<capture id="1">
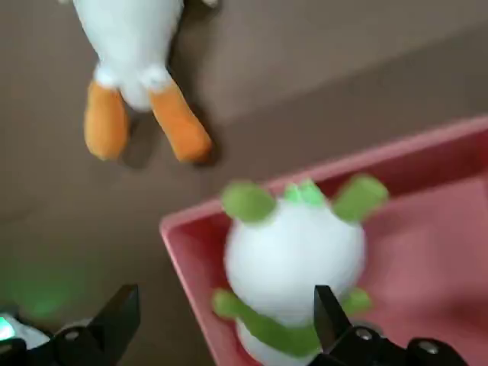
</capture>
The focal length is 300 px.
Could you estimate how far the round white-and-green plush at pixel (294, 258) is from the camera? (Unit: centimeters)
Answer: 20.7
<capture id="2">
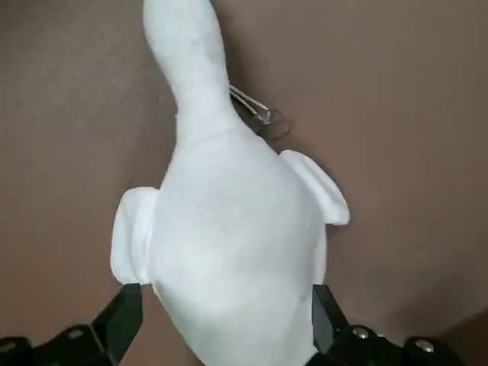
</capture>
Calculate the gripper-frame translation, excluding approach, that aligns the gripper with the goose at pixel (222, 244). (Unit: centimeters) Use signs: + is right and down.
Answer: [-0.3, -2.3]
